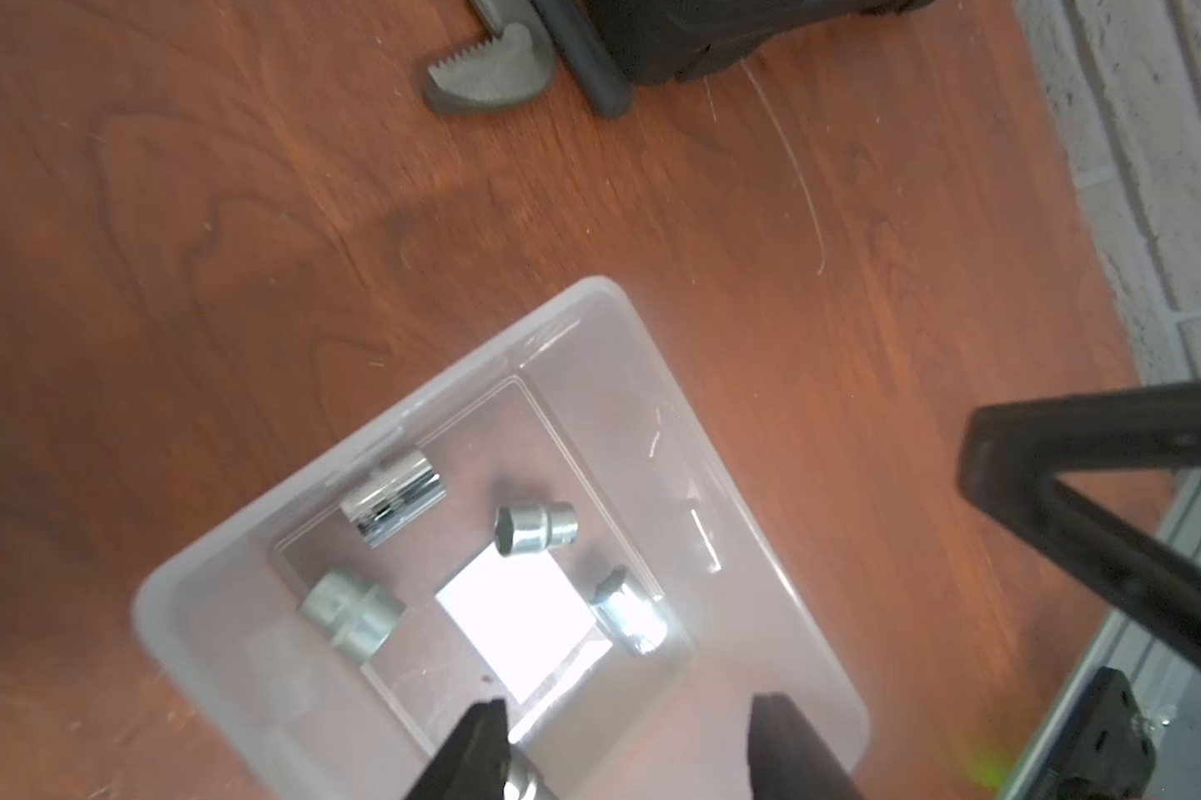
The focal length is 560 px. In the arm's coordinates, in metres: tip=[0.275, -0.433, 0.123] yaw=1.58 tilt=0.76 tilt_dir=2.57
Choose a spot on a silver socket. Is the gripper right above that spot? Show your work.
Silver socket: pixel (538, 527)
Spot straight below the gripper: (492, 602)
Offset right in the image: about 0.014 m
Offset up in the image: about 0.022 m
Image right, in the arm's axes = (cos(yaw), sin(yaw)) = (cos(1.58), sin(1.58)) = (-0.009, 1.000)
Image up, in the arm's axes = (-sin(yaw), cos(yaw)) = (-1.000, -0.009)
Move = offset right * image right + offset up * image up = 0.014 * (-0.009, 1.000) + 0.022 * (-1.000, -0.009) = (-0.022, 0.014) m
Goal = tip + move = (0.275, -0.433) + (-0.022, 0.014) = (0.253, -0.419) m
Length of the move = sqrt((-0.022)^2 + 0.014^2) = 0.026 m
Lined up (within 0.02 m)? 0.026 >= 0.02, so no
